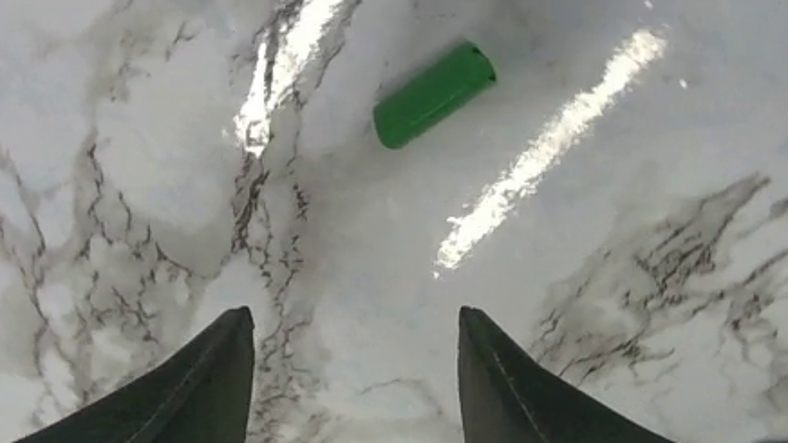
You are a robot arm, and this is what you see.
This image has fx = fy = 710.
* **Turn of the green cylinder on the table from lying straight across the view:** 39°
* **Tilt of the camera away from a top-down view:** 37°
